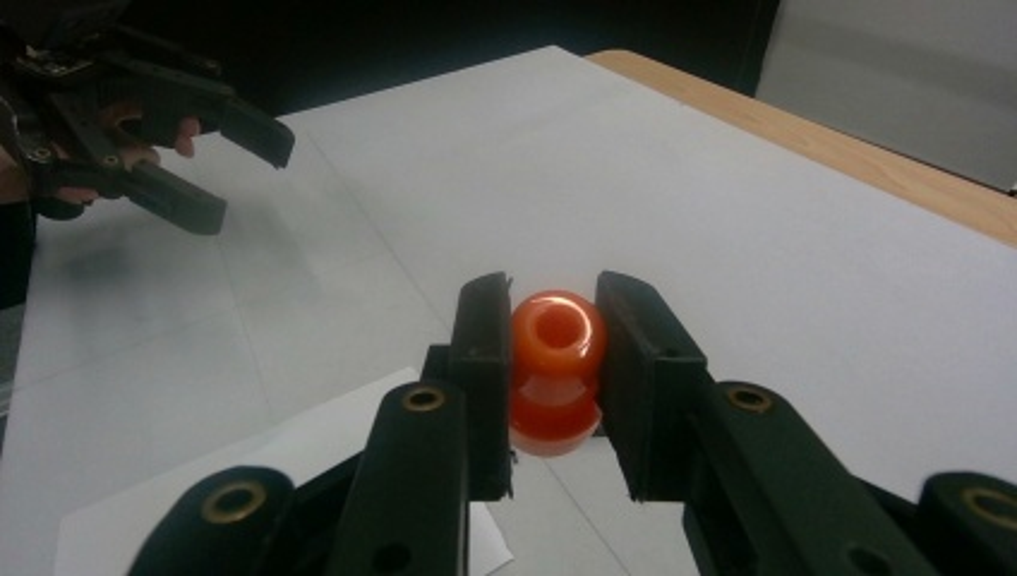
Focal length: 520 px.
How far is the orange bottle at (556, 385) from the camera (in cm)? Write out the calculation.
Actual span ≈ 3.0 cm
Edge pixels: (555, 455), (559, 292)
Span in pixels = √((559 − 555)² + (455 − 292)²) = 163 px
Distance = focal length × actual span / span in pixels = 520 × 3.0 / 163 = 9.6 cm
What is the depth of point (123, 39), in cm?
26.9
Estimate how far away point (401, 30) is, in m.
0.622
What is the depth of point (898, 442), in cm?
21.0
